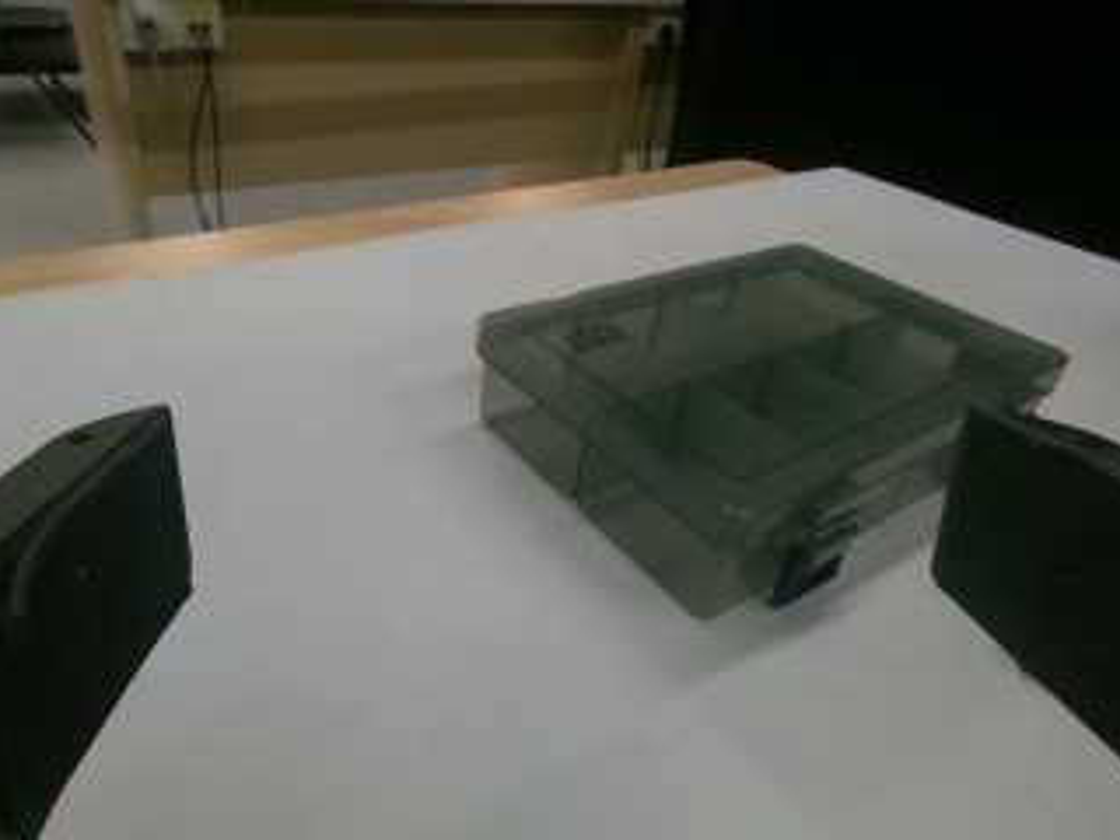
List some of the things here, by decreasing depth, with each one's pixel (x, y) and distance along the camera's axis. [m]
- black power cable: [208, 106]; 1.454 m
- transparent grey plastic box: [733, 425]; 0.249 m

